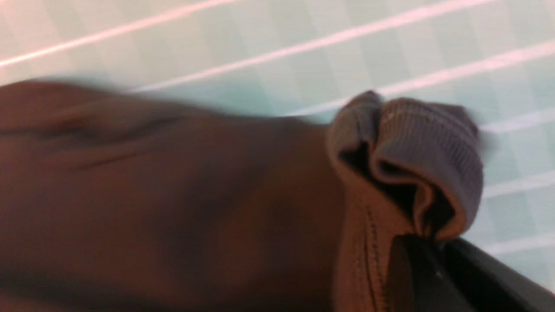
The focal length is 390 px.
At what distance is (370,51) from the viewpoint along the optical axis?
22.0cm

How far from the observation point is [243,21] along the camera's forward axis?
0.746 feet

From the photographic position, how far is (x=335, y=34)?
0.727ft

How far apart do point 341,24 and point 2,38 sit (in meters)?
0.21

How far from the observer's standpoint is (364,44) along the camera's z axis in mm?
220

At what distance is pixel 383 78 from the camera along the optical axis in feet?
0.72

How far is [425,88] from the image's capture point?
8.61 inches

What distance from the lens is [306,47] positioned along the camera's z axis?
0.736ft

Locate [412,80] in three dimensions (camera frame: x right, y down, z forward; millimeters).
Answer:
(71, -46, 219)

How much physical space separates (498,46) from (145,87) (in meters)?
0.20

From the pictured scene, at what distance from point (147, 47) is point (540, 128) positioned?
22.7 cm

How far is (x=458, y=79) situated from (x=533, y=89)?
39mm

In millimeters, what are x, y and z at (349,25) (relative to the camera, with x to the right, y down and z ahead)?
(36, -77, 220)

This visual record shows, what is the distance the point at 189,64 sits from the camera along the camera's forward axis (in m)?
0.23

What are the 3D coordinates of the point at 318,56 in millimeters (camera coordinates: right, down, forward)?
(19, -61, 224)

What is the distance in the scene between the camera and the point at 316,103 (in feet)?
0.75

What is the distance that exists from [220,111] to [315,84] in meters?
0.06

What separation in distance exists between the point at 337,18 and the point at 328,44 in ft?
0.05
